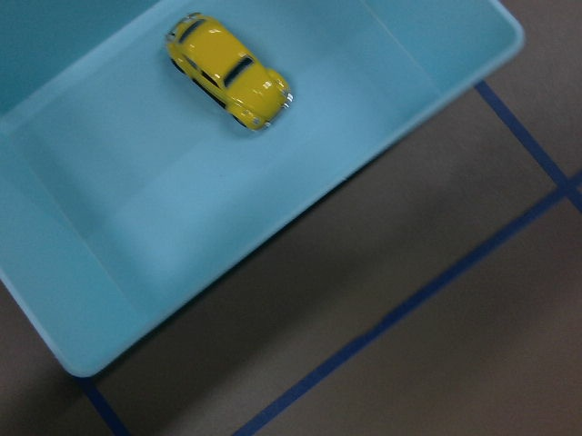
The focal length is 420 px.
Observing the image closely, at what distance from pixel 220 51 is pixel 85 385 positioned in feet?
0.966

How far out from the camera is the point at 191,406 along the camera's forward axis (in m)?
0.357

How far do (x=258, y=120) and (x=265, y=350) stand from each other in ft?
0.635

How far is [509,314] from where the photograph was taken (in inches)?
13.48

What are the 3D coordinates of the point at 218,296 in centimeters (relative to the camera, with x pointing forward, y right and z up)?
(36.0, -6.2, -6.9)

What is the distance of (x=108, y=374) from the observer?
1.179 ft

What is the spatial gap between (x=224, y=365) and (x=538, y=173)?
306 millimetres

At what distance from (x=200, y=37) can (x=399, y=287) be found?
0.262 metres

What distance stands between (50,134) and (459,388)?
1.329 feet

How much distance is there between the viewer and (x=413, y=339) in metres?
0.348

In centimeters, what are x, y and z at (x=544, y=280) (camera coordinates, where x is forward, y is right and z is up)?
(34.0, 20.6, -5.2)

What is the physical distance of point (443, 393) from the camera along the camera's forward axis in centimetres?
34.6

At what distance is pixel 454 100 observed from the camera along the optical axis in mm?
348

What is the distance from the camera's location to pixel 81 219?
1.135ft

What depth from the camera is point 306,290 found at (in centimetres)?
35.6

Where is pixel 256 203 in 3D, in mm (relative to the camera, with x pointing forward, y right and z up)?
(353, -29, 11)

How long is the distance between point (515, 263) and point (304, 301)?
0.176m

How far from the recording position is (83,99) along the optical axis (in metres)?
0.361
